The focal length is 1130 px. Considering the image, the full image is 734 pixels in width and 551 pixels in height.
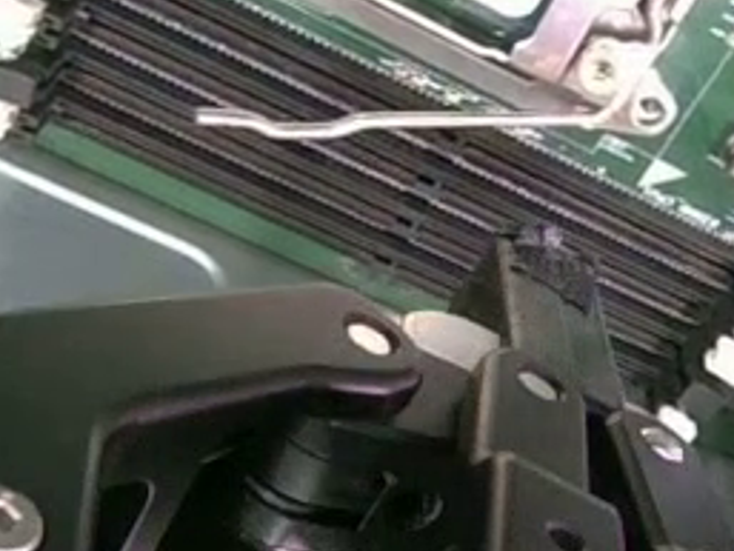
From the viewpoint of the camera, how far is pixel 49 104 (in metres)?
0.213

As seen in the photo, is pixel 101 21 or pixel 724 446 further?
pixel 724 446

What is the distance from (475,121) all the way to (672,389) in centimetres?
6.6

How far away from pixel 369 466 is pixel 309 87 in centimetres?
11.5

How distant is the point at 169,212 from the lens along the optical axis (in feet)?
0.756

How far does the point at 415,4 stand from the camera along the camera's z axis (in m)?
0.195

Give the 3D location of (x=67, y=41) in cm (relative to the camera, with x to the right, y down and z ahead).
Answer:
(-5.2, -4.1, 20.6)

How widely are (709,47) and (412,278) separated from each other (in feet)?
0.239

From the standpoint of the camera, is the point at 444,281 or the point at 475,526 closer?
the point at 475,526

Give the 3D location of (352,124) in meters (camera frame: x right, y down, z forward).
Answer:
(-0.002, -0.027, 0.212)

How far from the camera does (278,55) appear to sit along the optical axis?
0.678ft

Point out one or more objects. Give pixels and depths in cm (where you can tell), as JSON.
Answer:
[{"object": "thin wire locking lever", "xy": [358, 124]}, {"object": "cpu cover", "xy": [592, 32], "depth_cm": 19.0}]

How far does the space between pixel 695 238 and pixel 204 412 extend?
0.464 ft

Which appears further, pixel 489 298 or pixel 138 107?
pixel 138 107

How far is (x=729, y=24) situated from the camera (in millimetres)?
192

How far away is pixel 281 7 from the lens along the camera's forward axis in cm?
20.2

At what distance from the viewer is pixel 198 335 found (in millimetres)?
102

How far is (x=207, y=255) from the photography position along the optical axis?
8.98 inches
